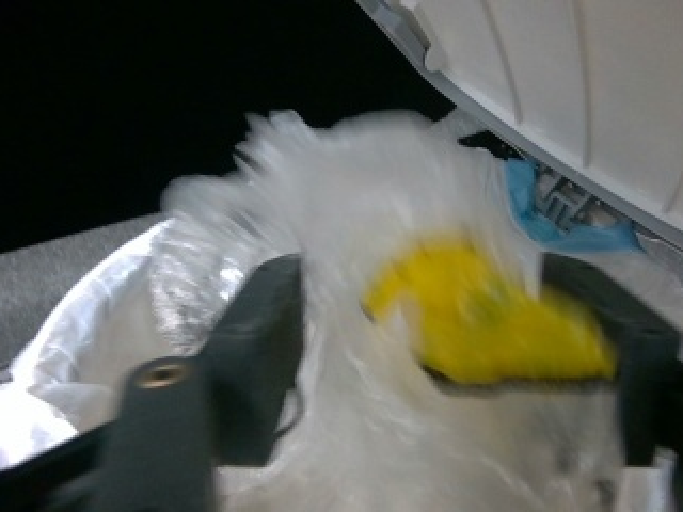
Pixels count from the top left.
the surface at <551, 190> range from camera	18.6 centimeters
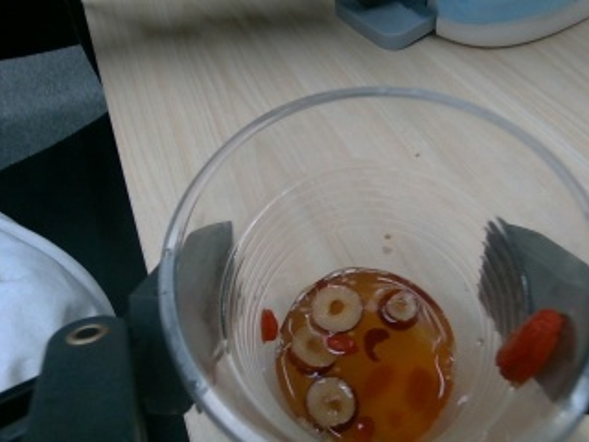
the surface at <155, 336> range from camera	7.3 centimeters
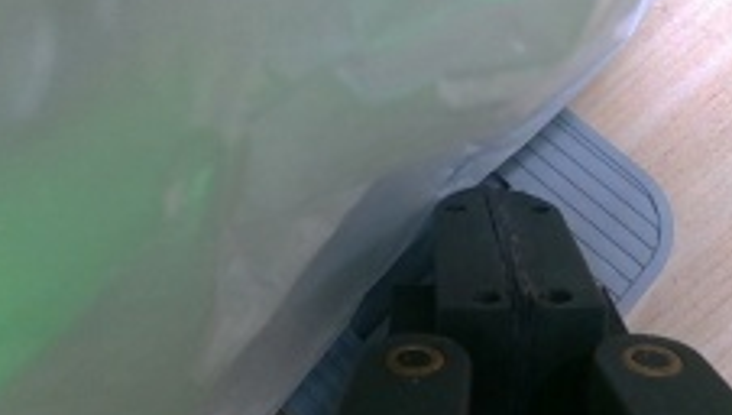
the surface at <526, 322> range from camera	7.2 centimeters
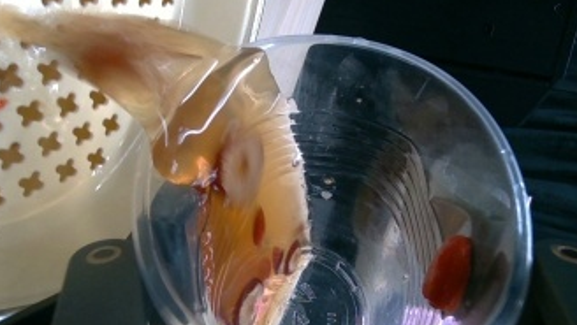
the surface at <333, 18> range from camera	174.6 centimeters
